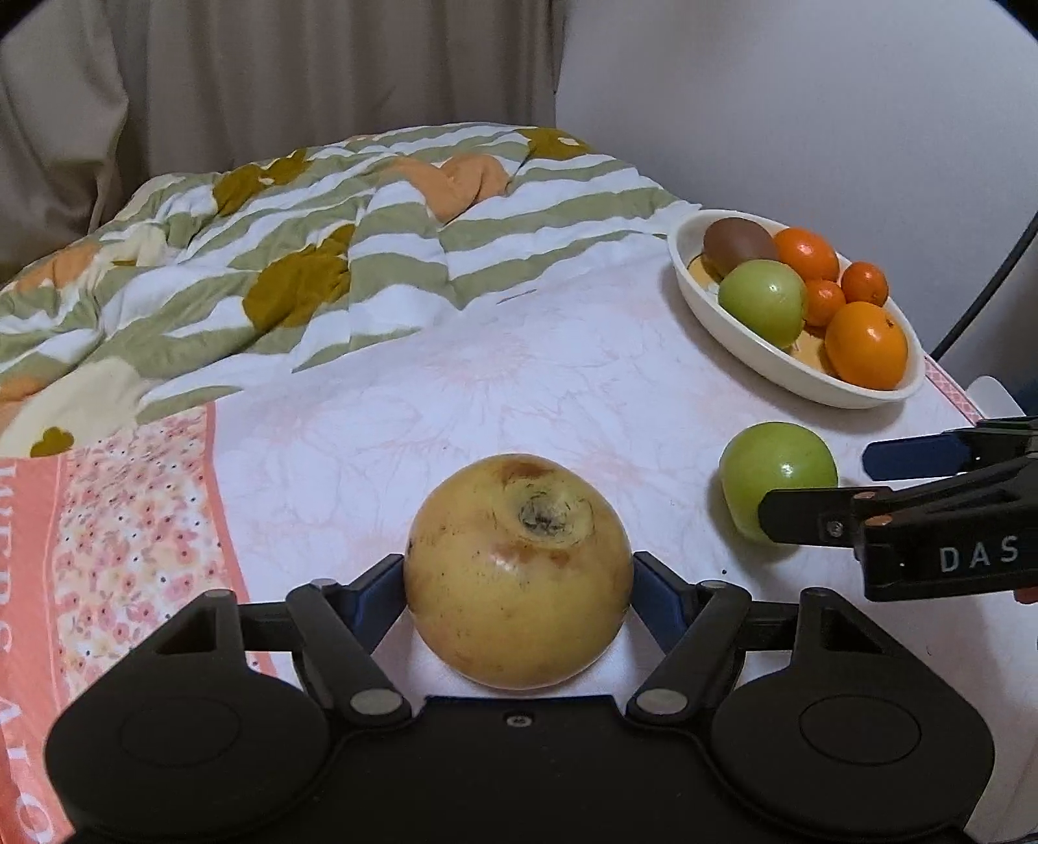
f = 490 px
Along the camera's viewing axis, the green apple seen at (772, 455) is 17 cm out.
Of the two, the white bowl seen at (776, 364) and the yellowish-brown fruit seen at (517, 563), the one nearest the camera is the yellowish-brown fruit.
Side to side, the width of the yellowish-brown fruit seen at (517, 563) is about 6 cm.
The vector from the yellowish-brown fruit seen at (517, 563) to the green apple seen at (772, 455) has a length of 11 cm.
